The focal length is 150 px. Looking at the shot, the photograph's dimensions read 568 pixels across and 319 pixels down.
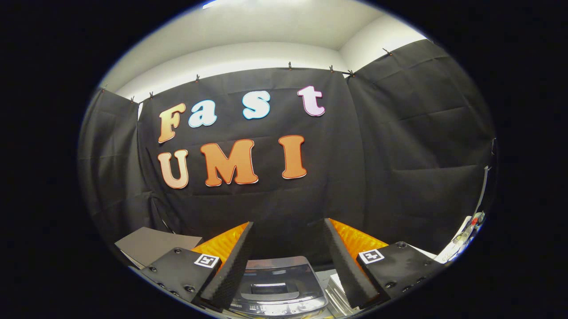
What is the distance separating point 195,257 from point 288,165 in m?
0.868

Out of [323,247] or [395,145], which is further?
[323,247]

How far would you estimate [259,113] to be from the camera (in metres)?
0.929

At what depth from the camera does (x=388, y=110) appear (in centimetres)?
74.4

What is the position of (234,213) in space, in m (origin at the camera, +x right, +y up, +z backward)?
(-0.367, -0.383, -0.905)

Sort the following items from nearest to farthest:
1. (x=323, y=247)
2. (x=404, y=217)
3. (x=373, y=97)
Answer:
(x=404, y=217) → (x=373, y=97) → (x=323, y=247)

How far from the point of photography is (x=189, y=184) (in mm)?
883

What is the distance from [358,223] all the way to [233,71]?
5.855ft

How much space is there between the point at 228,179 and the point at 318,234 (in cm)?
78.9

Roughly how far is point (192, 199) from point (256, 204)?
0.498 metres

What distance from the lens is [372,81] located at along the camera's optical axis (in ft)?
2.597

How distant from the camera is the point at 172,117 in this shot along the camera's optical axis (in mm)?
877

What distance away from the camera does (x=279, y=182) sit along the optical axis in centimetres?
91.7

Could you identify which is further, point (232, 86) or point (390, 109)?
point (232, 86)

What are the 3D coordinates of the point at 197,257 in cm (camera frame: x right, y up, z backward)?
(-5.9, -7.0, -6.3)

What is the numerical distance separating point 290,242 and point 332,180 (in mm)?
612

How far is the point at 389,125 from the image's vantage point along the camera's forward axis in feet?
2.521

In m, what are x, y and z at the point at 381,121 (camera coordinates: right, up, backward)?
(0.659, 0.351, -0.817)

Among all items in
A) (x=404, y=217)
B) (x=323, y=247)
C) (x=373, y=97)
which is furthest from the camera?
(x=323, y=247)

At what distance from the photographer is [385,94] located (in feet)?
2.399

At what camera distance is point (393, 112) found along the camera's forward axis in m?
0.717

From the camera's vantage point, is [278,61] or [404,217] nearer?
[404,217]

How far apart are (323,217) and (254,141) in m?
0.769
